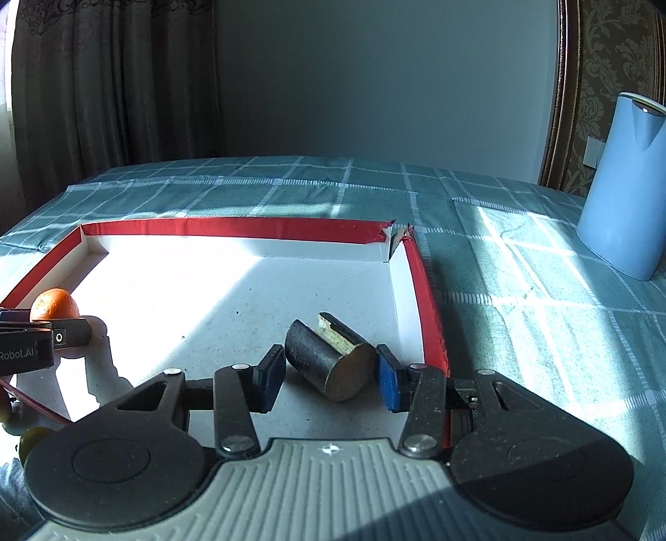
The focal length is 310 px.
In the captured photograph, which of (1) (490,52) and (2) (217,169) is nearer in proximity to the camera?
(2) (217,169)

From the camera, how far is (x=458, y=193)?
41.4 centimetres

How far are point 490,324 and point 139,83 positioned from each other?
3.625ft

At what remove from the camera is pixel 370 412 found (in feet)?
0.489

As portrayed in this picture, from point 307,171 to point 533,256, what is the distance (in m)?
0.345

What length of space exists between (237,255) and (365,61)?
92.5 centimetres

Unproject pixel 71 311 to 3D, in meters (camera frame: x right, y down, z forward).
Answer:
(-0.186, 0.024, 0.165)

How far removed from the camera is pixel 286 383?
163 mm

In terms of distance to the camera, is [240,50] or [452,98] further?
[240,50]

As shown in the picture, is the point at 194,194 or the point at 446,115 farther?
the point at 446,115

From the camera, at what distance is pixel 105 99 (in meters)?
0.621

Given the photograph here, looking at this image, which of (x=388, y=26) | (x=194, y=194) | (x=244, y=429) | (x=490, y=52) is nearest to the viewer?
(x=244, y=429)

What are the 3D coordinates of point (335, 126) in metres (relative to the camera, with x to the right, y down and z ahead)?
(0.016, -0.537, 1.009)

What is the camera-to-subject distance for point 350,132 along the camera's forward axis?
3.287 feet

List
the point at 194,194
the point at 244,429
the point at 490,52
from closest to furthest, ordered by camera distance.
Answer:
the point at 244,429
the point at 194,194
the point at 490,52

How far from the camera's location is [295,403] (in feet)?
0.506

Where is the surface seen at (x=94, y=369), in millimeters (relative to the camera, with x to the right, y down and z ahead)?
(-155, 60, 155)

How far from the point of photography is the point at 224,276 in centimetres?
23.7

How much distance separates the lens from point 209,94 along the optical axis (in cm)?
105.0

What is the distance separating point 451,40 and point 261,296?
97.9cm

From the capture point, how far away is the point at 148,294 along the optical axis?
215 millimetres

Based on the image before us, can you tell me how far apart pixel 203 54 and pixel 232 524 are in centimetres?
140.5

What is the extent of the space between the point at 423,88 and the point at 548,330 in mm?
911
